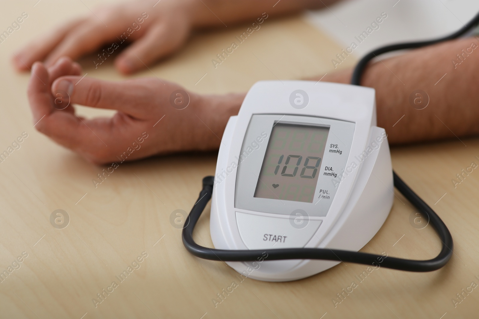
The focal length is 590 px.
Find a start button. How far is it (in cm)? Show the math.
Position in the image: (273, 231)
Endpoints: (238, 228), (312, 234)
Apparent size = √((312 − 238)² + (234 − 228)²) = 74 px
Physical size ≈ 4.8 cm
Depth = focal length × physical size ÷ apparent size = 590 × 4.8 ÷ 74 = 38.3 cm
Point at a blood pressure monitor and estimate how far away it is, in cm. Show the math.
Position in the image: (306, 181)
Endpoints: (201, 257), (478, 23)
Apparent size = √((478 − 201)² + (257 − 23)²) = 363 px
Physical size ≈ 25.1 cm
Depth = focal length × physical size ÷ apparent size = 590 × 25.1 ÷ 363 = 40.8 cm
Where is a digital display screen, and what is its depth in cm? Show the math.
Position in the image: (292, 162)
Endpoints: (275, 198), (309, 126)
Apparent size = √((309 − 275)² + (198 − 126)²) = 80 px
Physical size ≈ 5.7 cm
Depth = focal length × physical size ÷ apparent size = 590 × 5.7 ÷ 80 = 42.0 cm
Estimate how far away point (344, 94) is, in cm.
44.0
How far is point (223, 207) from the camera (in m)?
0.40
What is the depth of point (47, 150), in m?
0.53
